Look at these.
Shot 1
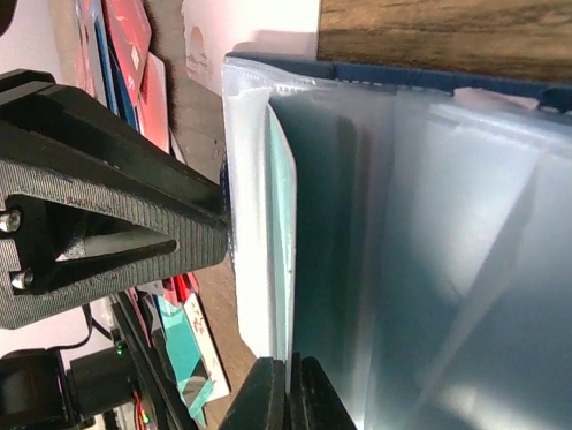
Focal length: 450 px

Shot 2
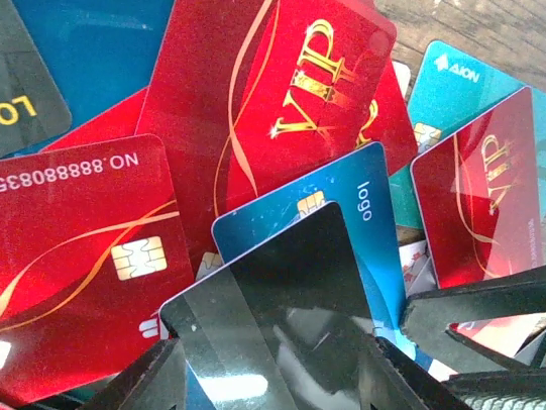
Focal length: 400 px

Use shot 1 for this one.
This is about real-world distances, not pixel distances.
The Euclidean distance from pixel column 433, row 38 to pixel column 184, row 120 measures 137 mm.
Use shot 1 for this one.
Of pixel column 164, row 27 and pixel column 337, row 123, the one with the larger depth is pixel column 164, row 27.
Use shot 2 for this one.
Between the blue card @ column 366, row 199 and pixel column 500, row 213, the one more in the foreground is the blue card @ column 366, row 199.
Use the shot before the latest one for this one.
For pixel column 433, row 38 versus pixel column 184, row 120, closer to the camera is pixel column 433, row 38.
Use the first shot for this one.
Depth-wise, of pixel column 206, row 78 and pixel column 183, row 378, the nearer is pixel column 206, row 78.
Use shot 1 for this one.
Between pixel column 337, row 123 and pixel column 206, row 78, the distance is 82 mm.
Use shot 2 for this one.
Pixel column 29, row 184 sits 77 mm from the camera.
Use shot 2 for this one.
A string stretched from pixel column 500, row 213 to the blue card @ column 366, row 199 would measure 63 mm.
